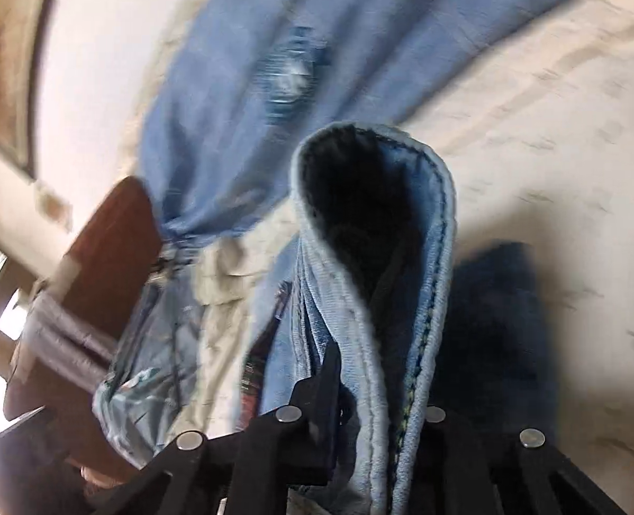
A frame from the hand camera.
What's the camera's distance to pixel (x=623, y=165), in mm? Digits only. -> 111
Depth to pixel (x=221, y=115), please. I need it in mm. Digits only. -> 552
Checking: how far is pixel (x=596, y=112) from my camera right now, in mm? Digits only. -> 137
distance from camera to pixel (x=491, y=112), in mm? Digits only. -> 248
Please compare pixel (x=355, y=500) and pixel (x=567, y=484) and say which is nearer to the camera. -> pixel (x=567, y=484)
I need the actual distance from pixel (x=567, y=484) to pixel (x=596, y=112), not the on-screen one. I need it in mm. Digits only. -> 216
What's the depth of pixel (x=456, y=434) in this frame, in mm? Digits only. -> 66
